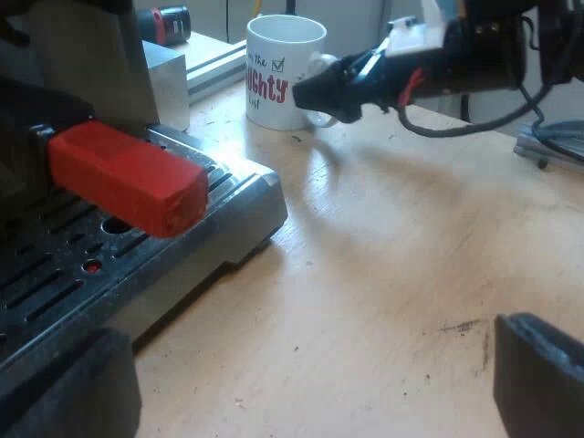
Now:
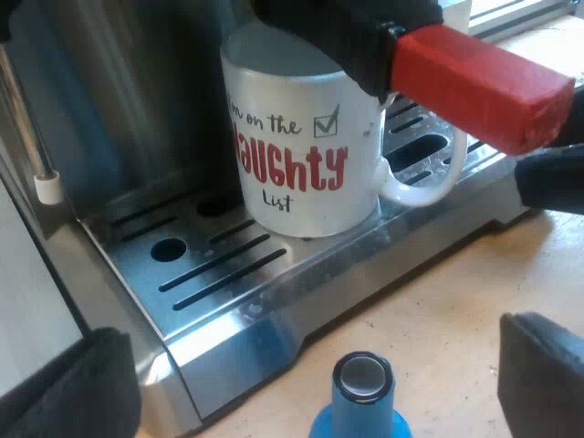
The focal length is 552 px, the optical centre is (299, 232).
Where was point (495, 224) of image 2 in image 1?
[228, 265]
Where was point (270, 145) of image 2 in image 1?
out of view
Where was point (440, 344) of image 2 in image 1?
[189, 391]
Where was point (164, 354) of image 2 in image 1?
out of view
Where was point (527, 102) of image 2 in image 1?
[162, 196]
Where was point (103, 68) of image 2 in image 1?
out of view
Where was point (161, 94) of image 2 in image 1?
out of view
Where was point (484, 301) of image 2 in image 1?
[227, 338]
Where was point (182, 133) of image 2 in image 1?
out of view
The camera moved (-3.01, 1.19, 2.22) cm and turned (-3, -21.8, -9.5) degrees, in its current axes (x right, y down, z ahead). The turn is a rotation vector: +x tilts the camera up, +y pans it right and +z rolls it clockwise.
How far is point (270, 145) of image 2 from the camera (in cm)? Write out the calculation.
Match in image 1: out of view, so can't triangulate
Depth by eye ≈ 26.4 cm
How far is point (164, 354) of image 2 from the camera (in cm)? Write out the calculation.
Match in image 1: out of view, so can't triangulate
Depth by eye ≈ 25.2 cm
